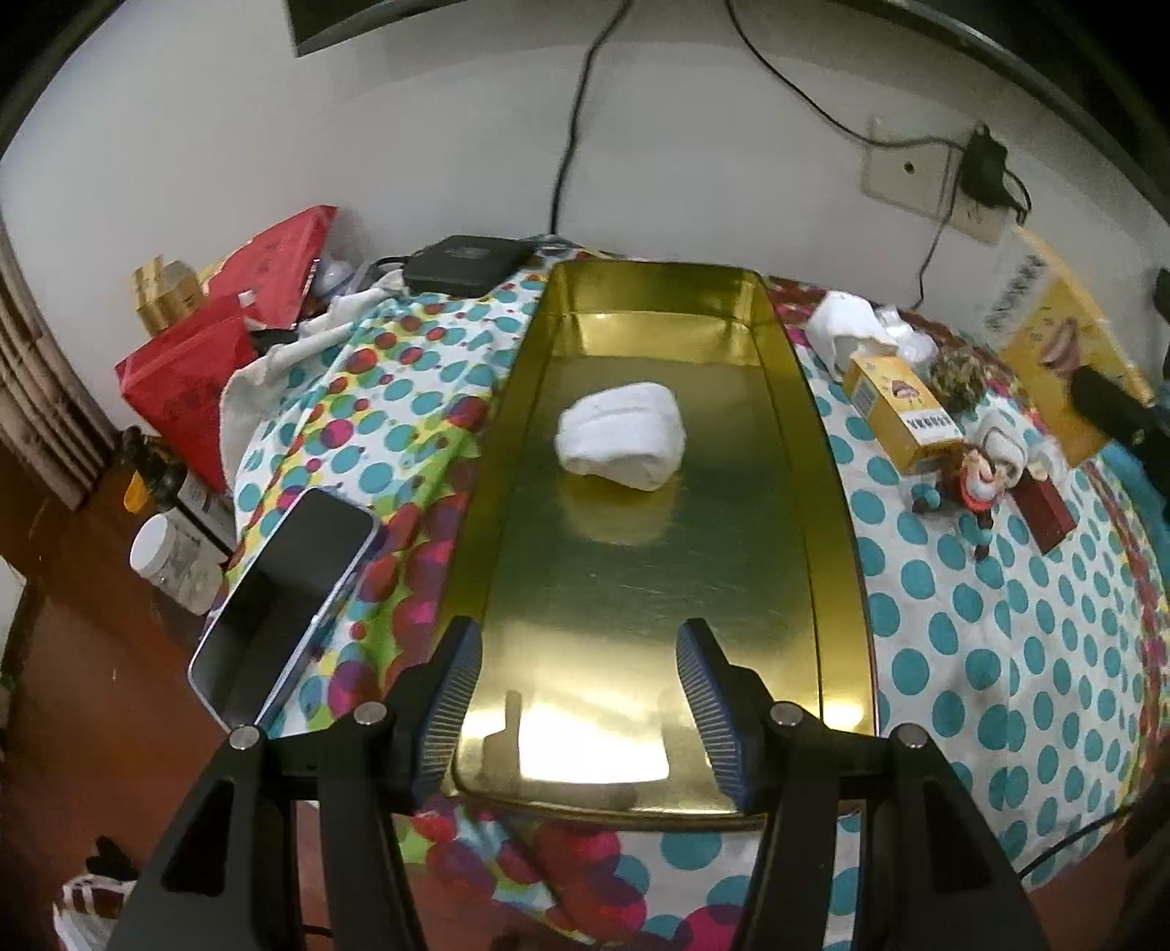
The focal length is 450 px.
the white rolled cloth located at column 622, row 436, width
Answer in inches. 2.5 inches
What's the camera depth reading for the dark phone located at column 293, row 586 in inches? 8.2 inches
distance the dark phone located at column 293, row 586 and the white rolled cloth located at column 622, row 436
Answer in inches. 7.5 inches
